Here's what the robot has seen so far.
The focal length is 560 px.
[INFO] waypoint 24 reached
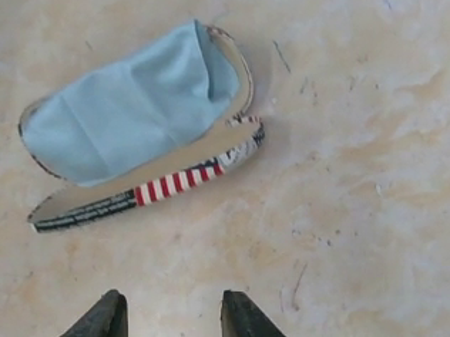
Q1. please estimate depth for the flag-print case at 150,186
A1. approximately 30.6 cm

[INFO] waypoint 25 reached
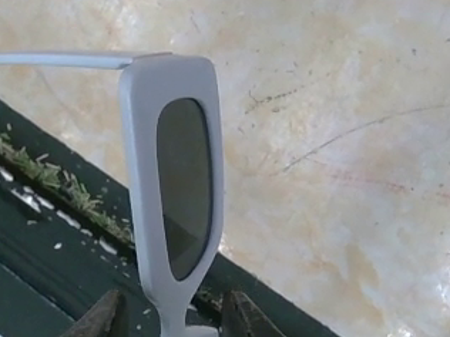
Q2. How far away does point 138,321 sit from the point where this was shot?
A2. approximately 36.9 cm

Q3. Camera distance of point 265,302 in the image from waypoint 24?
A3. approximately 31.8 cm

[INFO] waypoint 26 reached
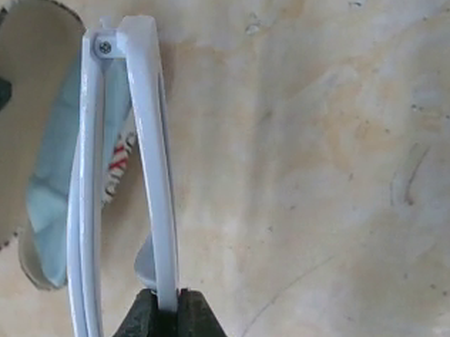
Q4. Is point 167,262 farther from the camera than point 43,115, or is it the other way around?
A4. point 43,115

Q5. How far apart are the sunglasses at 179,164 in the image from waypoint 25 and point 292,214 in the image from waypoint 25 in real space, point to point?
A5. approximately 19.2 cm

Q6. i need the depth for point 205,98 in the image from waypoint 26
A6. approximately 33.0 cm

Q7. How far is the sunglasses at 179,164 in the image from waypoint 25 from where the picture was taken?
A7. approximately 15.0 cm

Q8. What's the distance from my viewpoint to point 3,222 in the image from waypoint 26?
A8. approximately 32.8 cm

